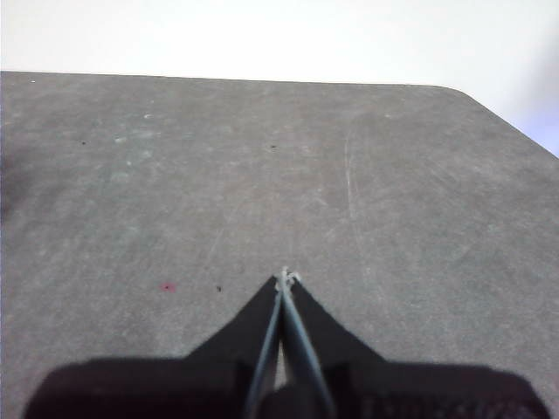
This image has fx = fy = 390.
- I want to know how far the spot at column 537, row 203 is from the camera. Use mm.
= 429
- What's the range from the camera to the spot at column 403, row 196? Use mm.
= 421
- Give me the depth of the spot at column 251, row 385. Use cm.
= 7.2
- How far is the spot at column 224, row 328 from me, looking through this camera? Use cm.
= 9.1
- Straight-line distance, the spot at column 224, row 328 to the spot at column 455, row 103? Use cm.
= 72.2
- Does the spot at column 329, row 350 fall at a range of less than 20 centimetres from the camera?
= Yes
